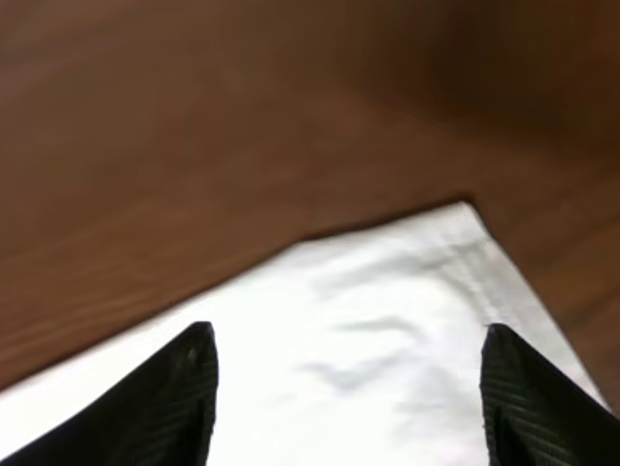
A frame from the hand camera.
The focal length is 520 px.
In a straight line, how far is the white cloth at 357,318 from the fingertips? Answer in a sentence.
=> It measures 13.4cm.
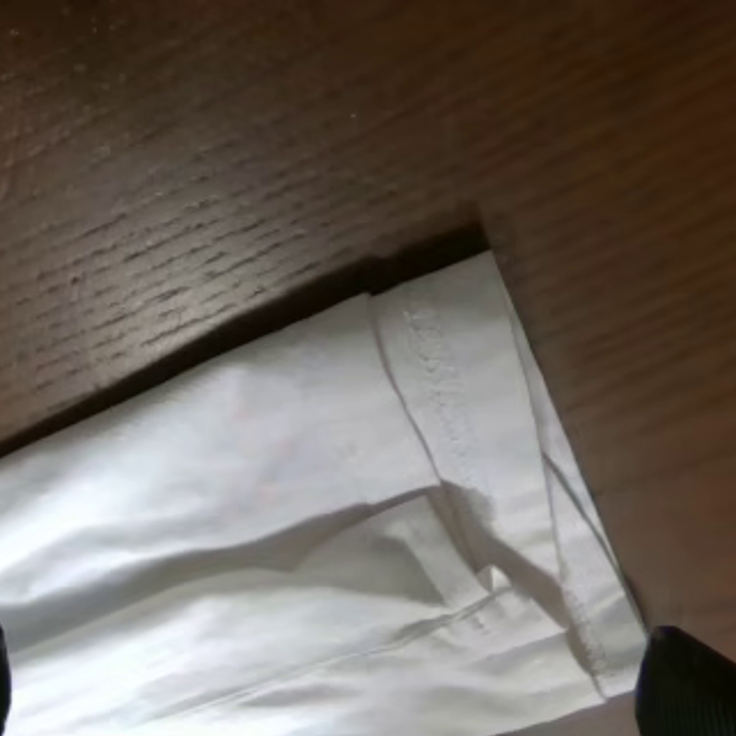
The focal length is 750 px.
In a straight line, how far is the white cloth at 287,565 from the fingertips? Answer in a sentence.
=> It measures 10.8cm.
